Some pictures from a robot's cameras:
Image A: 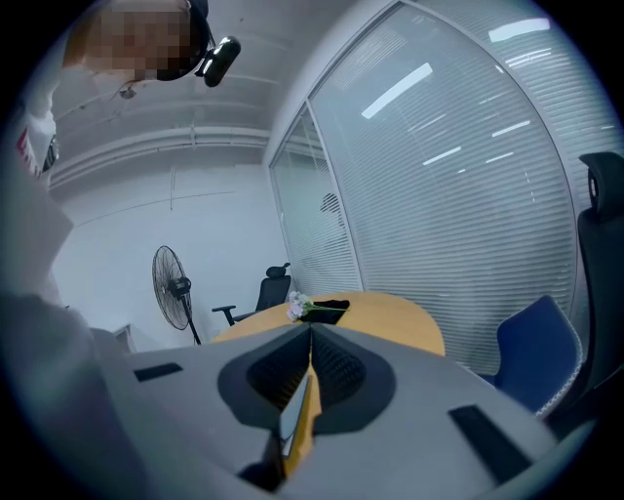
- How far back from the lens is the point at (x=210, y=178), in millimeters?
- 1699 millimetres
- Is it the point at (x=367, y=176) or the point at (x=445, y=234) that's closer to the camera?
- the point at (x=445, y=234)
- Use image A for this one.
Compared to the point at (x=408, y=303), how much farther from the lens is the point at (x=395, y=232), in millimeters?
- 116 millimetres
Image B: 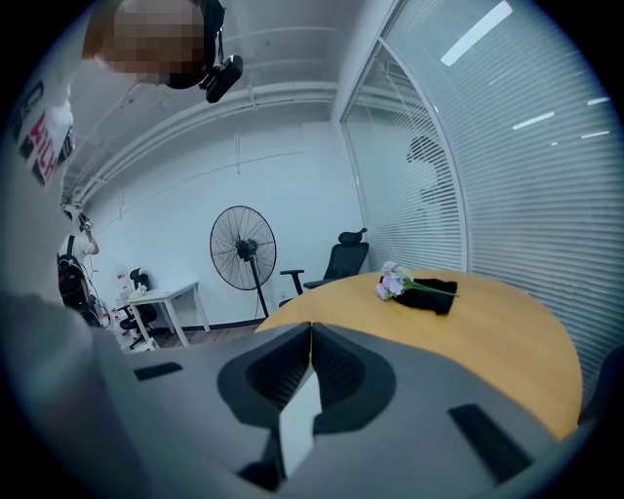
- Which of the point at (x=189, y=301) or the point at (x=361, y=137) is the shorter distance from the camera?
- the point at (x=361, y=137)
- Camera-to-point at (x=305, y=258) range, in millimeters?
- 1784 millimetres
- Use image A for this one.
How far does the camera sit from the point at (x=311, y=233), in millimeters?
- 1362 millimetres
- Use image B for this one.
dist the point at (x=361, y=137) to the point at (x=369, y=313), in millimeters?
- 1593 millimetres
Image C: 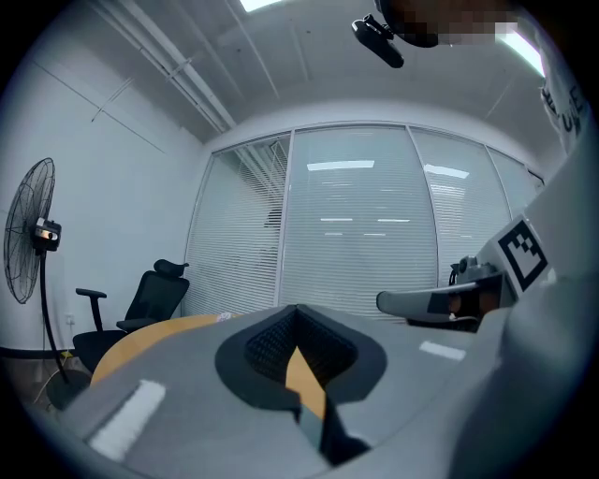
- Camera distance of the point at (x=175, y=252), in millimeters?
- 1231 millimetres
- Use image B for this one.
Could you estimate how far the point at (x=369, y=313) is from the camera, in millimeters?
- 464 millimetres
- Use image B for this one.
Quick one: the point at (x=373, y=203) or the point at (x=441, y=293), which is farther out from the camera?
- the point at (x=373, y=203)
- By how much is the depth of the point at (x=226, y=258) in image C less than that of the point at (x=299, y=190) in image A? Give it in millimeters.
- 263 millimetres
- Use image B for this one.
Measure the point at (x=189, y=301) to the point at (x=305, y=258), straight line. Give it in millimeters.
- 1770 millimetres
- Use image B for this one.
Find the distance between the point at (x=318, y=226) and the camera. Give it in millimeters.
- 1770 millimetres
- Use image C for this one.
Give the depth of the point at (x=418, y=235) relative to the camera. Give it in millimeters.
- 787 millimetres
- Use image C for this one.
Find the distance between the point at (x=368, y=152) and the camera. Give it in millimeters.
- 1009 millimetres
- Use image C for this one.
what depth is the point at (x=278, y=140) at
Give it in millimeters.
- 1297 millimetres
